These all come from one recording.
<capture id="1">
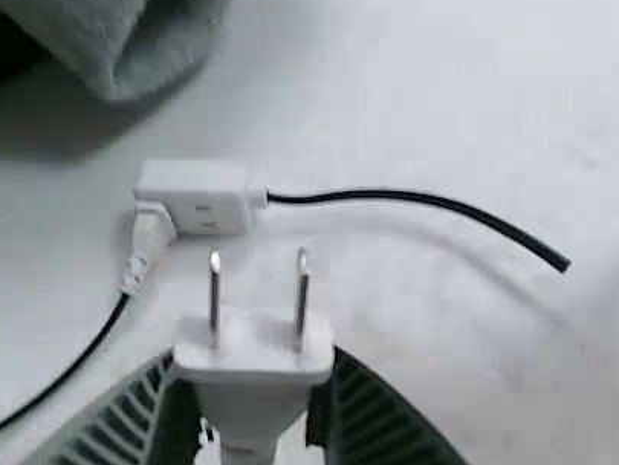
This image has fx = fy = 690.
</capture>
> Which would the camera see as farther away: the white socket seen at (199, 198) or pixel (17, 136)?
pixel (17, 136)
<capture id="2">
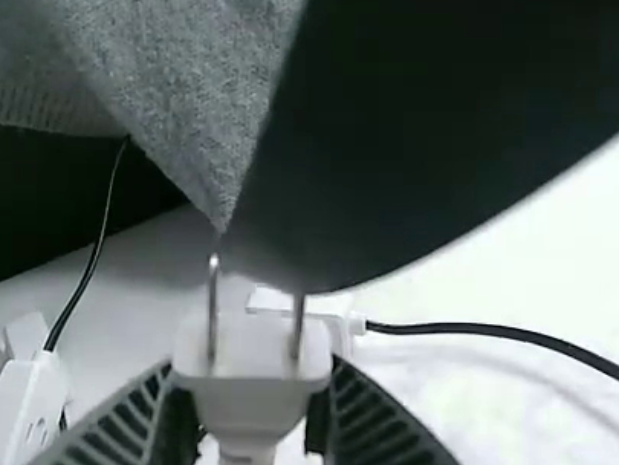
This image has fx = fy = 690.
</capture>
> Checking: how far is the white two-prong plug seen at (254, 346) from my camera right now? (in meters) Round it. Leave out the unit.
0.11
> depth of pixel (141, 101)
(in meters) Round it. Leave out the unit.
0.34
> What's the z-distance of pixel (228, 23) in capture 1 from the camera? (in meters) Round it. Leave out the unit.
0.35
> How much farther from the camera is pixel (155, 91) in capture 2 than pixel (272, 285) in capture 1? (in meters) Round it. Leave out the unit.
0.08
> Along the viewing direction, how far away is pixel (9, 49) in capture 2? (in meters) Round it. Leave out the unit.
0.32
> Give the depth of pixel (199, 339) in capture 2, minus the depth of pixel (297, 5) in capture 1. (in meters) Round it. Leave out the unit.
-0.24
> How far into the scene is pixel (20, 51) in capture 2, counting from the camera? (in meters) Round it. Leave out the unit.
0.32
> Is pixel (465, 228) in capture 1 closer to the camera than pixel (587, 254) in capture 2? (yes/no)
yes
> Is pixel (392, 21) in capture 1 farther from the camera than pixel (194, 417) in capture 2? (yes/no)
yes
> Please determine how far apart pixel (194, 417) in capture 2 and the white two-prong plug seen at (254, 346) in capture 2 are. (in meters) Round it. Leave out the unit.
0.02
